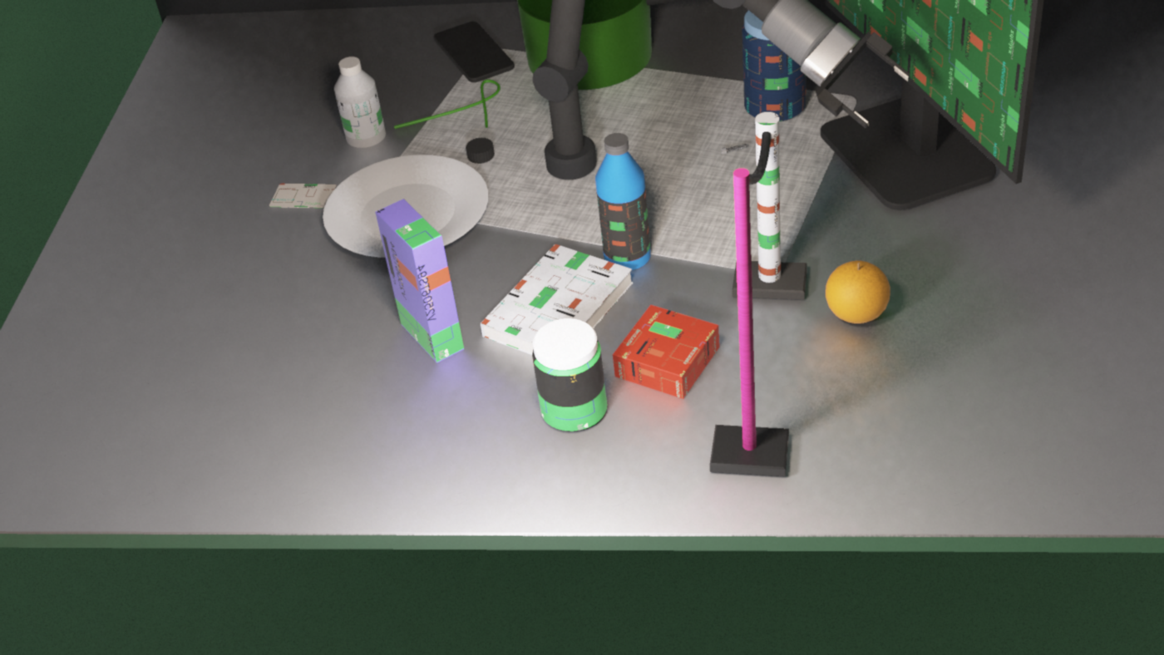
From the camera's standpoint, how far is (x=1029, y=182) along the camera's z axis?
2075mm

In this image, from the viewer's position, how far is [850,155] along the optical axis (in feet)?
7.015

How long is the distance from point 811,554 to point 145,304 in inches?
46.96

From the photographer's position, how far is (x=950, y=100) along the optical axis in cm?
196.8

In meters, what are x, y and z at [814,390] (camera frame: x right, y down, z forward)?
(0.274, 0.074, 1.824)

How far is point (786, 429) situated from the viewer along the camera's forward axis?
175.9 centimetres

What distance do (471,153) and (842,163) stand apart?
526 mm

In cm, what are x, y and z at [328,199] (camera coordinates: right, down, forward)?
(-35.4, -18.0, 216.1)

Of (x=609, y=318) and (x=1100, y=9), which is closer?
(x=609, y=318)

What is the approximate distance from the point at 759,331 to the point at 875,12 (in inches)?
19.62

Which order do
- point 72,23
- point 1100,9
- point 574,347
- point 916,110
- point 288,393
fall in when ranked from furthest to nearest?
1. point 72,23
2. point 1100,9
3. point 916,110
4. point 288,393
5. point 574,347

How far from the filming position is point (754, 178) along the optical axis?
1.584 m

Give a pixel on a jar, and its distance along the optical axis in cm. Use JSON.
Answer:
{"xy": [770, 75], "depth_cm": 217.0}

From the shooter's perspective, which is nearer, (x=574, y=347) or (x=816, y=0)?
(x=574, y=347)

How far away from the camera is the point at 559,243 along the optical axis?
2.073m

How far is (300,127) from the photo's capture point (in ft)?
7.666

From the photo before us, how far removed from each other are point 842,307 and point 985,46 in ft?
1.159

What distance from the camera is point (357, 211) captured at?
84.84 inches
